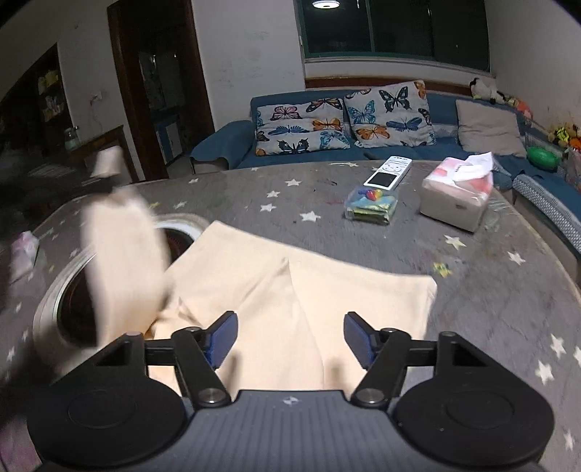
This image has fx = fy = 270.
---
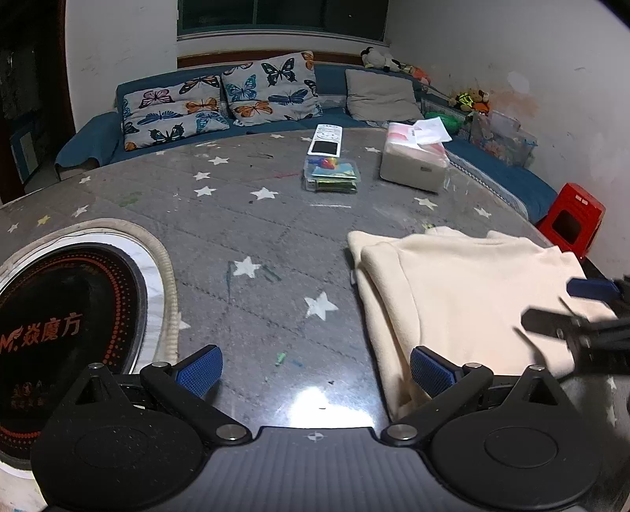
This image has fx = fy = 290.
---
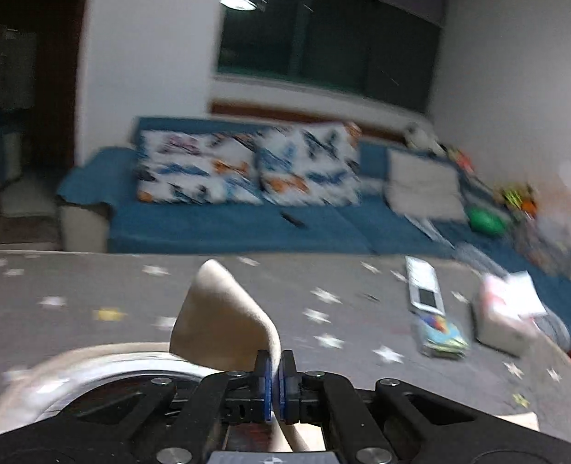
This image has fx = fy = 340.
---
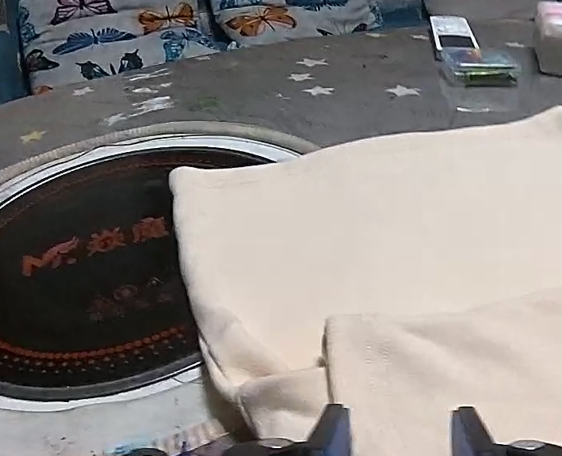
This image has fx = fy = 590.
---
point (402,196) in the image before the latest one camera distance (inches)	83.4
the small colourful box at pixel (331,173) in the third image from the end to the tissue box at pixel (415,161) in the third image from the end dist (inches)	4.5
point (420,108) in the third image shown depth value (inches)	117.6
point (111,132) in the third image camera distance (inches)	69.7
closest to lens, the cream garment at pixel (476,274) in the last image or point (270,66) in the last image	cream garment at pixel (476,274) in the last image
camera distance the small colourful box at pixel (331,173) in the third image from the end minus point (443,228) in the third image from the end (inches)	2.3
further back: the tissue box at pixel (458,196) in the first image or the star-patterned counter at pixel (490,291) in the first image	tissue box
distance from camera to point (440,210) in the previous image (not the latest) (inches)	83.3
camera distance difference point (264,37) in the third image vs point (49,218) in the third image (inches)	19.2
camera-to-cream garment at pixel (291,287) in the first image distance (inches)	8.9
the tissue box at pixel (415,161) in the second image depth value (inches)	13.3
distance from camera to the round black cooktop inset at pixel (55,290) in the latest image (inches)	11.6
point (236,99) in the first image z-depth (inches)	73.9
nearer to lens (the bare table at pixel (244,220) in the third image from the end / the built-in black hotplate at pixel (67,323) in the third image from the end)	built-in black hotplate
